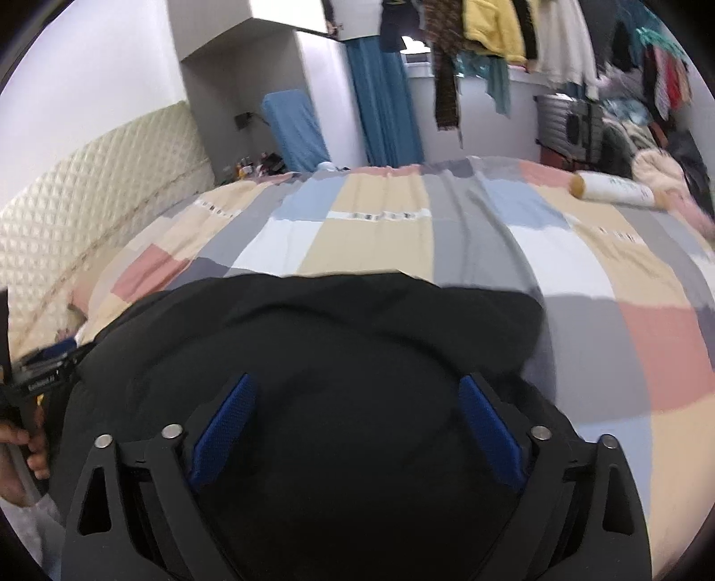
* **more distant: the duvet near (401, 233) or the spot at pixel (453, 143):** The spot at pixel (453, 143)
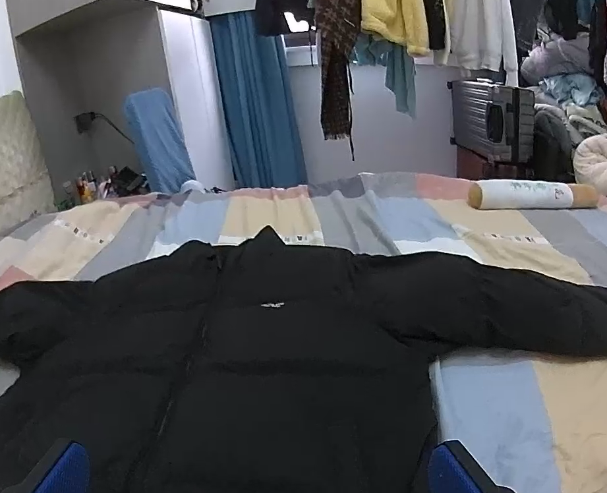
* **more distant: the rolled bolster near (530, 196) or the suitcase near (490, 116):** The suitcase
